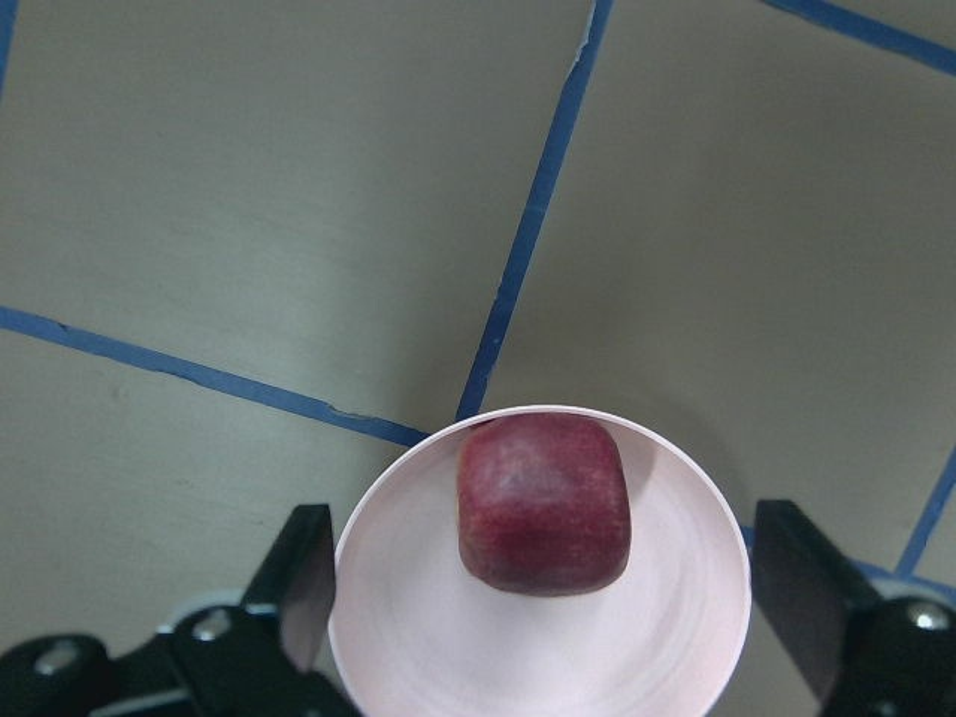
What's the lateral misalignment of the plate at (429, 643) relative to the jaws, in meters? Close to 0.046 m left.
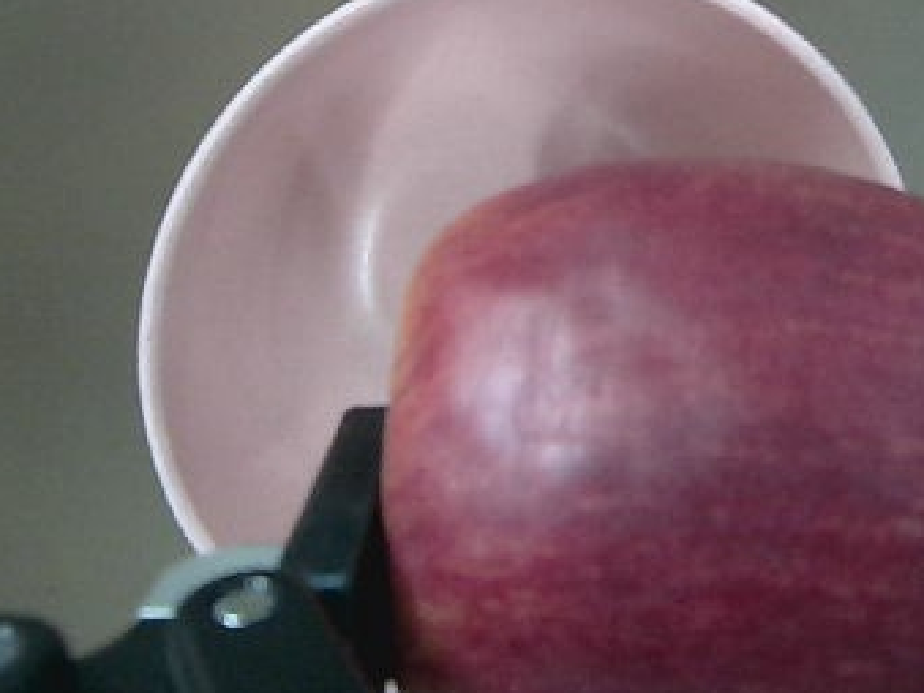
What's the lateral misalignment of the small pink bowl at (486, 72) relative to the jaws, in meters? Close to 0.036 m left.
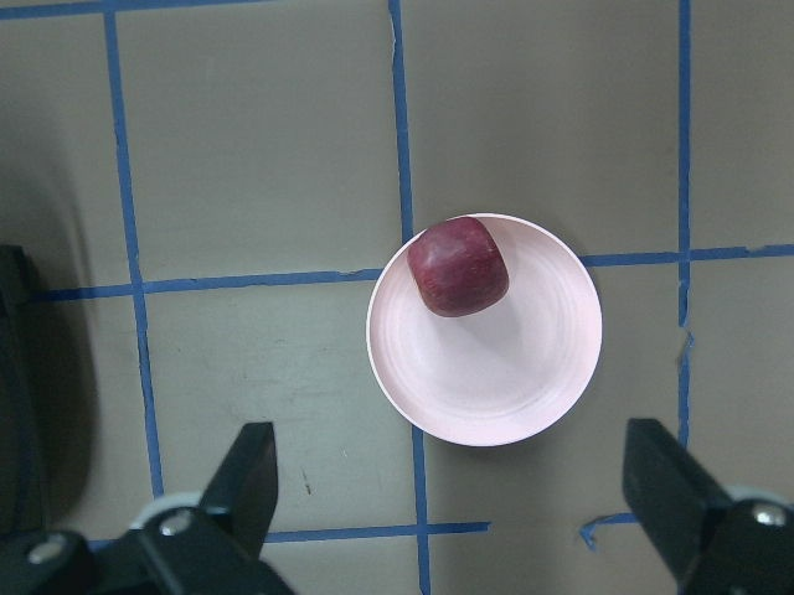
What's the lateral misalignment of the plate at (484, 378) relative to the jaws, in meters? Close to 0.049 m right.
